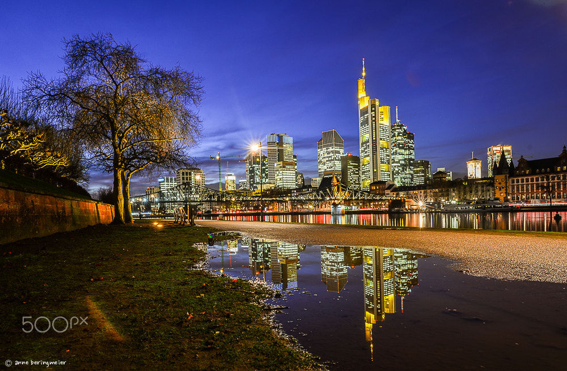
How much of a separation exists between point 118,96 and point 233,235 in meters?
11.0

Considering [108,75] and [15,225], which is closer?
[15,225]

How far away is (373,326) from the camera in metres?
4.23

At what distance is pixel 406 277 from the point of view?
6926 mm

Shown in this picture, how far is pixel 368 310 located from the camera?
486cm

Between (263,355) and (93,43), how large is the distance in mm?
20976

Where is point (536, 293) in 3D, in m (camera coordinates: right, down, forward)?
(4.36, 1.86, 5.56)

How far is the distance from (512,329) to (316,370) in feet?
8.93

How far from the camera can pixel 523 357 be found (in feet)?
11.0

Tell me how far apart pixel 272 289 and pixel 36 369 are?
13.0ft

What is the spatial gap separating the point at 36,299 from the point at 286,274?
4699 millimetres

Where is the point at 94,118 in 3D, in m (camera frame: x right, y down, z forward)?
(-11.83, -4.20, 20.20)

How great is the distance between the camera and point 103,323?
12.5 ft

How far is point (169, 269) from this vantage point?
7.18 m

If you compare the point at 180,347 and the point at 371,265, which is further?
the point at 371,265

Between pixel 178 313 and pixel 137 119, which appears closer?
pixel 178 313

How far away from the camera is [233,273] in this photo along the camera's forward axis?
755cm

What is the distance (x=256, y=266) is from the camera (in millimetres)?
8516

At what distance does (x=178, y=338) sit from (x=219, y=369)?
2.58ft

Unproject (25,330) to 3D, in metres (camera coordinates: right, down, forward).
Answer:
(-2.78, 1.56, 3.48)

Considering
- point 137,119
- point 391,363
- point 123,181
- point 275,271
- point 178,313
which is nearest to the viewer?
point 391,363

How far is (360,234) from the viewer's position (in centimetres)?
1683

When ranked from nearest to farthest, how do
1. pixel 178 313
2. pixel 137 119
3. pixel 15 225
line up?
pixel 178 313 → pixel 15 225 → pixel 137 119
